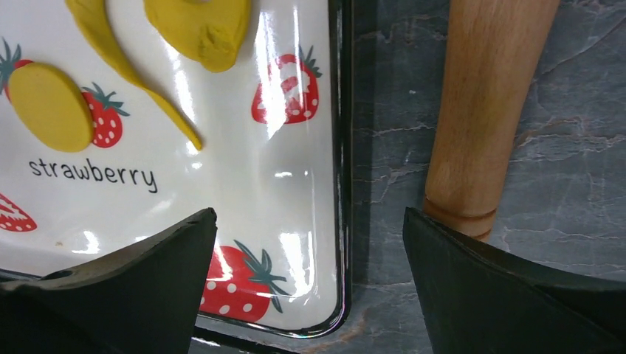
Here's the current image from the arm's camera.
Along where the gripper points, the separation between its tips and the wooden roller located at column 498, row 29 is 0.3 in.
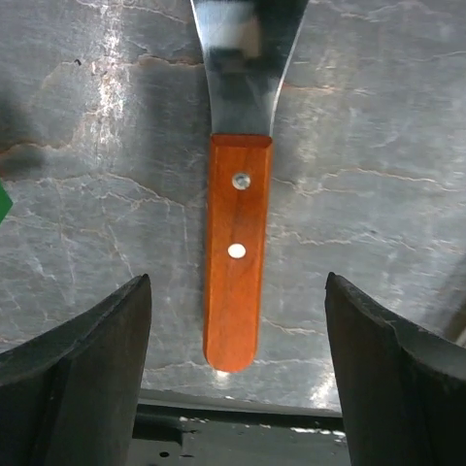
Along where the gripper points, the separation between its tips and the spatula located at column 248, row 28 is 2.3 in.
